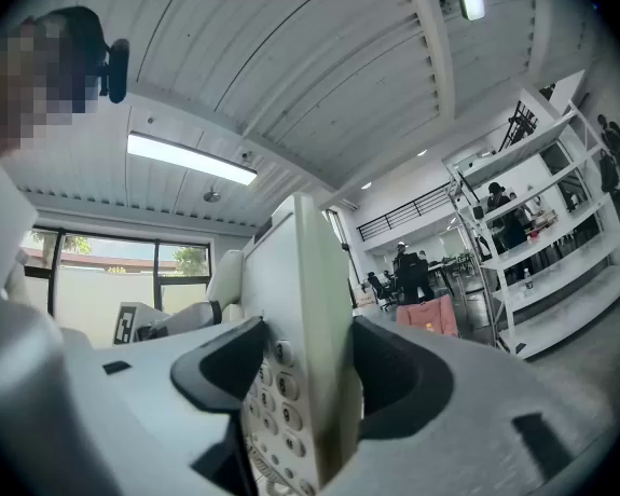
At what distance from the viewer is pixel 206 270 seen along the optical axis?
272.0cm

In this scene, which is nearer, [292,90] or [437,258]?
[292,90]

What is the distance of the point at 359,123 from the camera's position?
1549 millimetres

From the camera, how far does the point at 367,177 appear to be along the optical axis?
2219 millimetres

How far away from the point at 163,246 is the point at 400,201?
27.816ft

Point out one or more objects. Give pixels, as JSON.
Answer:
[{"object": "keypad", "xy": [269, 402]}]

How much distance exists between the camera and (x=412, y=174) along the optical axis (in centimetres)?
643.2

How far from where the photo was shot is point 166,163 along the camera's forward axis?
51.34 inches

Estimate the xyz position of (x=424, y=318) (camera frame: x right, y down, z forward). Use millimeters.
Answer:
(1281, 803, 1553)

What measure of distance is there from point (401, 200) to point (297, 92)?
7.283m

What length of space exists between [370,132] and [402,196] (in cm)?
628.0

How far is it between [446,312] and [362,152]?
2.225 m

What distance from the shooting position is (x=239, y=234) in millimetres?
3076

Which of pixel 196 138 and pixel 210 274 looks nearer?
pixel 196 138

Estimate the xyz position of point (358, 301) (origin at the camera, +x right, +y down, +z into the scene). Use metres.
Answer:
(1.906, 2.104, 6.140)

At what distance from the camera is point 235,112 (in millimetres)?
1115

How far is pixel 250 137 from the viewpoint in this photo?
1.315m

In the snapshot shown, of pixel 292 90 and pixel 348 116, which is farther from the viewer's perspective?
pixel 348 116
